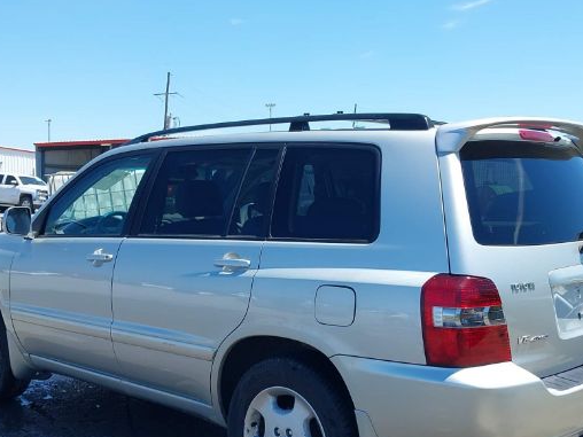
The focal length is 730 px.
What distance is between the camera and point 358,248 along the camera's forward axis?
127 inches

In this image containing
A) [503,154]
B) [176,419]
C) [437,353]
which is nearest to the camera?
[437,353]

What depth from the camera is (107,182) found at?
471 cm

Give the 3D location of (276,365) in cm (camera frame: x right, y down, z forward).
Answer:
(-7, 69, 340)

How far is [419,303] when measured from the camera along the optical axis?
290 cm

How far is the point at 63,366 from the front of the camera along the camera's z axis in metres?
4.70

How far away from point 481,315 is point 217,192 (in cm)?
170

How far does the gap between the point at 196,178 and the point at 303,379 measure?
1438mm

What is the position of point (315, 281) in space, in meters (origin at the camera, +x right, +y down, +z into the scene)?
(0.11, 0.28, 3.24)

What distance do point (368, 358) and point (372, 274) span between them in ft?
1.16

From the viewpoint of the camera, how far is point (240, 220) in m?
3.79

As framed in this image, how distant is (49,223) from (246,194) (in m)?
1.76

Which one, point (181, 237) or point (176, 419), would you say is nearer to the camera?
point (181, 237)

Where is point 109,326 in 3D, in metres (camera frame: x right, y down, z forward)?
(-1.06, 0.63, 4.23)

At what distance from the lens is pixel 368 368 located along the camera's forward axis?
9.90 feet

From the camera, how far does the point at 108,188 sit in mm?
4700

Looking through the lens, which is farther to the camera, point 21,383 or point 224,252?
point 21,383

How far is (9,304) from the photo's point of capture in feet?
16.4

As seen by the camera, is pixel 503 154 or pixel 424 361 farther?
pixel 503 154

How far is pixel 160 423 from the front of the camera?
4923 millimetres

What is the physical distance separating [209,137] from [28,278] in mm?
1663

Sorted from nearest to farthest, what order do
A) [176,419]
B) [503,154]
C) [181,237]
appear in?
[503,154] < [181,237] < [176,419]

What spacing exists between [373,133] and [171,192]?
1.36 metres
